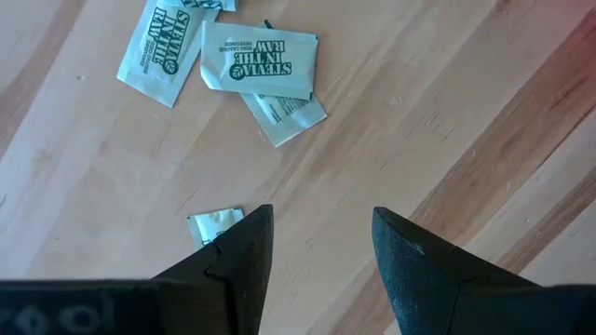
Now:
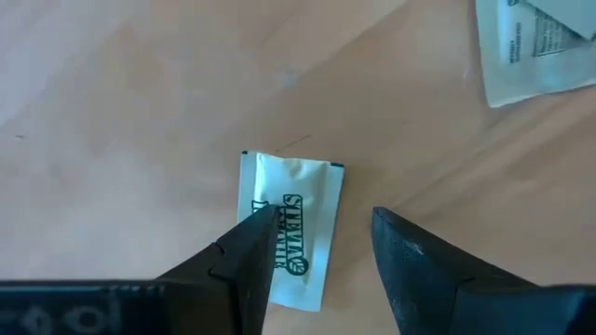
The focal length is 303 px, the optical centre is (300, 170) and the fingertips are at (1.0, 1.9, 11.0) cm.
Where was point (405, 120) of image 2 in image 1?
[241, 167]
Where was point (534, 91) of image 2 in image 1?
[297, 131]
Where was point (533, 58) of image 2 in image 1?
[287, 116]
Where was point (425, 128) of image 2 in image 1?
[253, 168]
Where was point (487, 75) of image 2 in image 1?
[267, 132]
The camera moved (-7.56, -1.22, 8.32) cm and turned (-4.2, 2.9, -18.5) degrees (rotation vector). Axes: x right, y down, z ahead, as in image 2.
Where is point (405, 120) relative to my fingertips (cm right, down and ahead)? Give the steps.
In image 1: (241, 167)
Lens distortion: small
Corrected for the turn = (241, 167) rotated by (4.2, -2.9, 18.5) degrees = (232, 124)
Shift in x = 232 − 405 = -173 px
Pixels from centre = 232 − 300 = -68 px
Depth = (focal length × move right − pixels from centre × move ahead) ÷ shift = (303 × (-7.56) − (-68) × 8.32) ÷ (-173) = (-2290.68 − (-565.76)) ÷ (-173) = -1724.92 ÷ (-173) = 10.0 cm
Right of the camera = (x − centre x) × depth ÷ focal length = (405 − 300) × 10.0 ÷ 303 = 3.5 cm
Down from the camera = (y − centre y) × depth ÷ focal length = (120 − 170) × 10.0 ÷ 303 = -1.7 cm
From the fingertips = (right, down, depth) − fingertips = (3.5, -1.7, 10.0) − (1.0, 1.9, 11.0) = (2.5, -3.6, -1.0) cm
Would closing now pinch that exact spot? no
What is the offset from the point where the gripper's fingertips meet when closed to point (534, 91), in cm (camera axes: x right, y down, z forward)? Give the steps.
In image 1: (297, 131)
Lens distortion: small
Corrected for the turn = (297, 131) rotated by (4.2, -2.9, 18.5) degrees = (298, 107)
Shift in x = 298 − 534 = -236 px
Pixels from centre = 298 − 300 = -2 px
Depth = (focal length × move right − pixels from centre × move ahead) ÷ shift = (303 × (-7.56) − (-2) × 8.32) ÷ (-236) = (-2290.68 − (-16.64)) ÷ (-236) = -2274.04 ÷ (-236) = 9.6 cm
Right of the camera = (x − centre x) × depth ÷ focal length = (534 − 300) × 9.6 ÷ 303 = 7.4 cm
Down from the camera = (y − centre y) × depth ÷ focal length = (91 − 170) × 9.6 ÷ 303 = -2.5 cm
From the fingertips = (right, down, depth) − fingertips = (7.4, -2.5, 9.6) − (1.0, 1.9, 11.0) = (6.4, -4.4, -1.4) cm
Would closing now pinch that exact spot? no
